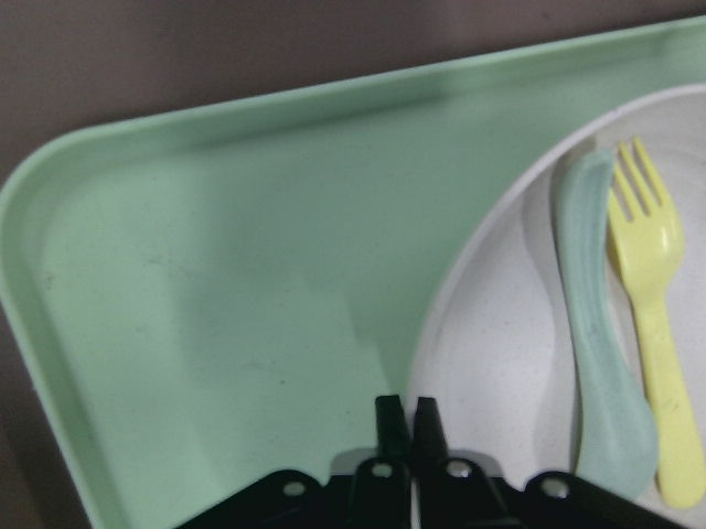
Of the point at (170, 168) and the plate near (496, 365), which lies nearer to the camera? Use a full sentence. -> In the depth comparison of the point at (170, 168) and the plate near (496, 365), the closer one is the point at (170, 168).
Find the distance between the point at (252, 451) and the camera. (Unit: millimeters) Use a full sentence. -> From where the picture was taken, the point at (252, 451) is about 188 mm away.
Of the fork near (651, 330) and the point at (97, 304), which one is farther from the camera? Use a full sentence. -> For the point at (97, 304) versus the fork near (651, 330), the deeper object is the fork near (651, 330).
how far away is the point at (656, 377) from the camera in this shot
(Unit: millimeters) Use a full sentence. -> Along the camera's viewing axis, the point at (656, 377) is 203 mm out.
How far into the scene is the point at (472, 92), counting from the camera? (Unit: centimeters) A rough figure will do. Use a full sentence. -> From where the picture was taken, the point at (472, 92) is about 20 cm away.
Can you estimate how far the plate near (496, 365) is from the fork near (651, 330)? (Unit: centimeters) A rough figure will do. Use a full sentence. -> Measured point to point, the fork near (651, 330) and the plate near (496, 365) are 6 cm apart.
